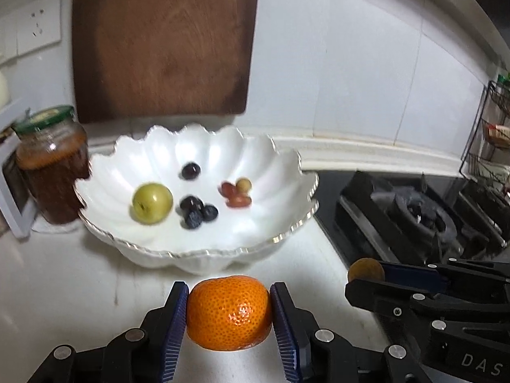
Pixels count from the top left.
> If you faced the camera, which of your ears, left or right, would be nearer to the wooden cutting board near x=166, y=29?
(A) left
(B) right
(B)
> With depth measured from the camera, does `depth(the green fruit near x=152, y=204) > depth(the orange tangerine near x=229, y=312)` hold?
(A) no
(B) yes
(B)
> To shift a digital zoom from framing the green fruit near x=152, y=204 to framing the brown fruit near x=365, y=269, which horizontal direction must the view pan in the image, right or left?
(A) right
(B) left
(A)
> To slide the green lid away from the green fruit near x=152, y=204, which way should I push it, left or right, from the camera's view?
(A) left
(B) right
(A)
